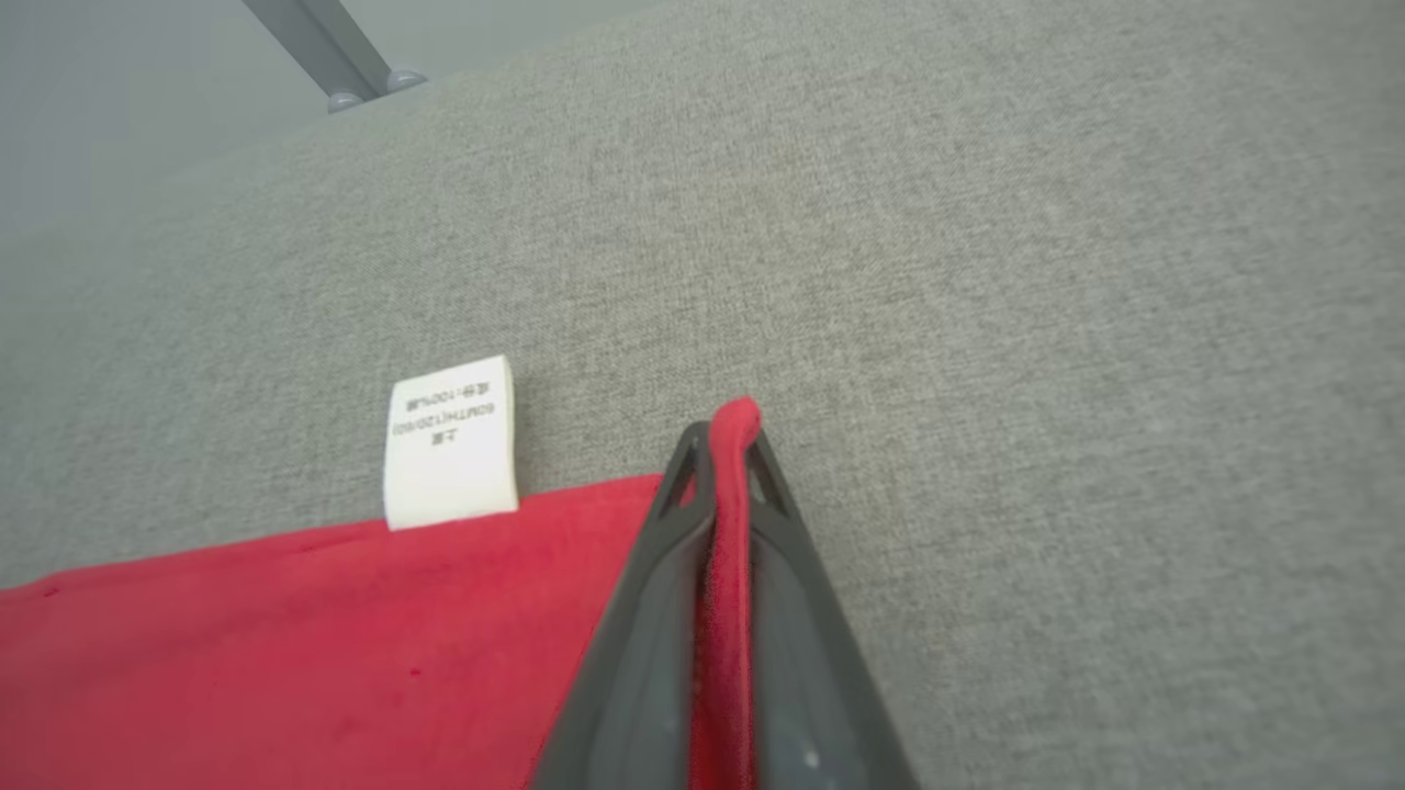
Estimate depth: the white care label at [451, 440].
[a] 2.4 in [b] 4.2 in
b
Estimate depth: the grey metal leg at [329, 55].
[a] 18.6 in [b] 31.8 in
a
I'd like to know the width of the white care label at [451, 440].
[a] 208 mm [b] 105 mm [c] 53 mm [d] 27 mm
d
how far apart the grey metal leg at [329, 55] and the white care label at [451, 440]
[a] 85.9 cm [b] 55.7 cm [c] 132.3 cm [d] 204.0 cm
b
